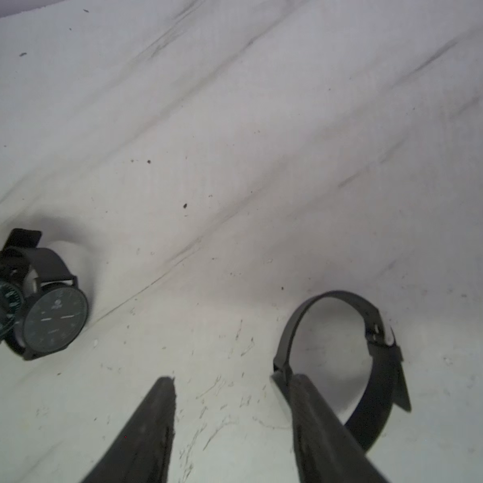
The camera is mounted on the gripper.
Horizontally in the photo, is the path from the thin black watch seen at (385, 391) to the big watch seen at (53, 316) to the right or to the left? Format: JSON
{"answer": "left"}
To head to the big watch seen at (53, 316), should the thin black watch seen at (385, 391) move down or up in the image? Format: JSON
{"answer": "up"}
